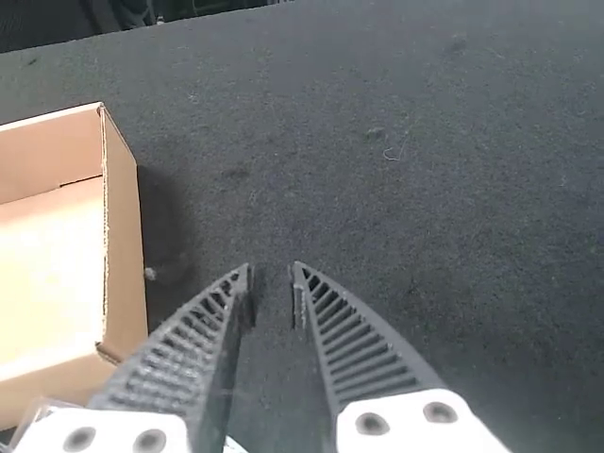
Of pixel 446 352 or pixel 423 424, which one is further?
pixel 446 352

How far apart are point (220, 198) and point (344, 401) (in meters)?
0.178

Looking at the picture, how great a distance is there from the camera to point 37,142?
22.9cm

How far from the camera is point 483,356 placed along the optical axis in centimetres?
18.6

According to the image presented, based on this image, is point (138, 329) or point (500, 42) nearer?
point (138, 329)

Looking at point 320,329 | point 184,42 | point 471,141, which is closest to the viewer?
point 320,329

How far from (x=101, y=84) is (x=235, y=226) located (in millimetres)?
175

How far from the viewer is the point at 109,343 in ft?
0.508

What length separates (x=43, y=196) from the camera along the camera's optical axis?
10.06 inches

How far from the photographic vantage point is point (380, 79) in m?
0.292

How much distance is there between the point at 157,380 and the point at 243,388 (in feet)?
0.355

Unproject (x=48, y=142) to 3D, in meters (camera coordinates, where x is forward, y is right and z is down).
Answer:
(0.230, -0.133, -0.042)

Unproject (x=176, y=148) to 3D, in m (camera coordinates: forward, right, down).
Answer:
(0.277, -0.078, -0.047)

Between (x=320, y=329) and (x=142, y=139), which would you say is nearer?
(x=320, y=329)

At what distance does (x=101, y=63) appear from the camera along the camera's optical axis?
1.100ft

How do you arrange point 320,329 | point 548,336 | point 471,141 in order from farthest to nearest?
point 471,141 > point 548,336 > point 320,329

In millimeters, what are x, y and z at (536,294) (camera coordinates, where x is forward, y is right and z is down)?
(198, 111, 34)

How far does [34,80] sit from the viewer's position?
333mm

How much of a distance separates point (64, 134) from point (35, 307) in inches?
3.60

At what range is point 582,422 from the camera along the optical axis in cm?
16.8

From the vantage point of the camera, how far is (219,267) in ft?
0.737

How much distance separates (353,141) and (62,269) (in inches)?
7.11

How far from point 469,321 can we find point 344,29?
0.777 ft
